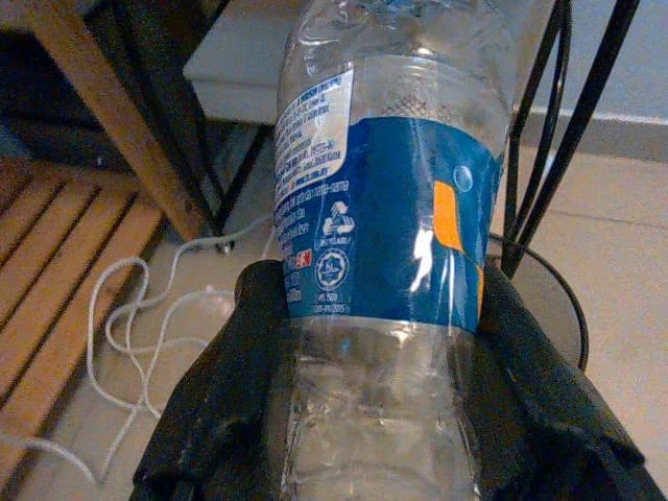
From the viewpoint of this photo, the spot at [414, 318] is 6.7cm away.
The camera is separated from the spot at [362, 242] by 6.8cm.
From the lens, the spot at [93, 481] is about 67.2cm away.
The camera is separated from the spot at [528, 333] by 6.6cm.
The spot at [193, 110] lies at a distance from the spot at [404, 133] of about 71.6cm.
The spot at [193, 110] and the spot at [444, 173] differ in depth, and the closer of them is the spot at [444, 173].
The estimated distance from the spot at [362, 242] to the spot at [93, 481] is 80.8cm.
The range from the camera to the spot at [404, 133] is 7.1cm.
